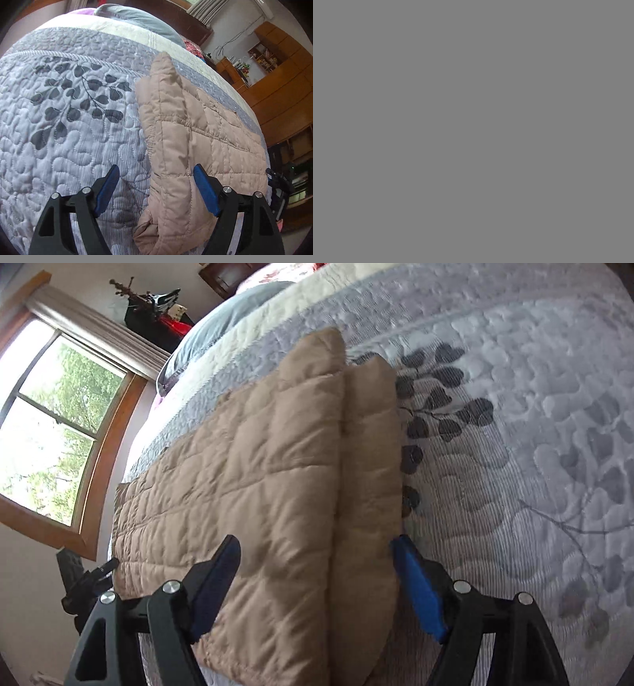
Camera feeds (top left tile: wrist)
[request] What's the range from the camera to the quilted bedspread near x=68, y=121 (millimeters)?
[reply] approximately 120 mm
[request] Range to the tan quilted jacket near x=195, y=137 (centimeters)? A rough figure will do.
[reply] approximately 15 cm
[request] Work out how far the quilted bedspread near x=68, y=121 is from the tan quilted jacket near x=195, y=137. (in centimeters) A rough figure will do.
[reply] approximately 16 cm
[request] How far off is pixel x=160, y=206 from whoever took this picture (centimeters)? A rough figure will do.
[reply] approximately 11 cm
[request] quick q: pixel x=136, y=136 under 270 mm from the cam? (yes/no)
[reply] yes
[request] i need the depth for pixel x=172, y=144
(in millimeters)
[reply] approximately 120 mm
